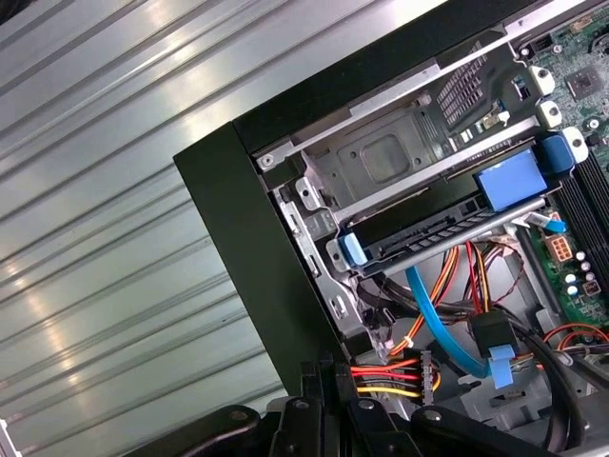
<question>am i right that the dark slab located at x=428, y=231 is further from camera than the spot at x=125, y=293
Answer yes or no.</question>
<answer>No</answer>
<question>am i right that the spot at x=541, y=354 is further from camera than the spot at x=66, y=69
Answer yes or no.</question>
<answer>No</answer>
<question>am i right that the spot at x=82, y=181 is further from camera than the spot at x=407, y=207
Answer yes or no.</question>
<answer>Yes</answer>
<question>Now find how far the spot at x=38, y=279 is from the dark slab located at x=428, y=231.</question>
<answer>Looks like 16.1 in.</answer>
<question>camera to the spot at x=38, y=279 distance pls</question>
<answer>Its depth is about 15.7 in.</answer>
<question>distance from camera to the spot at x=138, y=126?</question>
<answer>Approximately 14.6 in.</answer>
